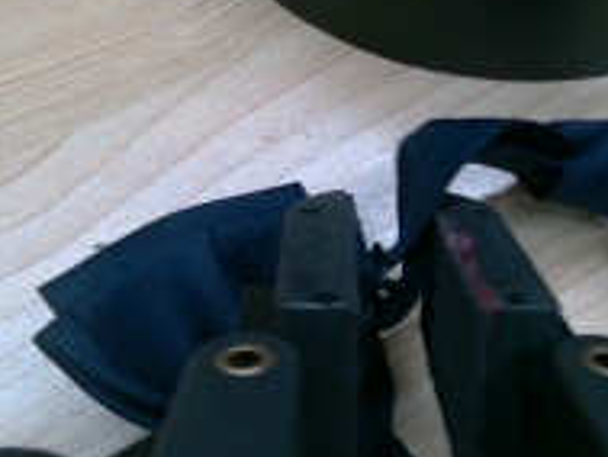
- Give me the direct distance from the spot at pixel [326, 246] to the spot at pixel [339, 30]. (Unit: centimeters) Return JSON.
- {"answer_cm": 7.2}
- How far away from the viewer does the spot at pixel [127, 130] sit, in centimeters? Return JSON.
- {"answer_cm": 14.0}
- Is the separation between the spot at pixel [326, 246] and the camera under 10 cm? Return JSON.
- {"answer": true}
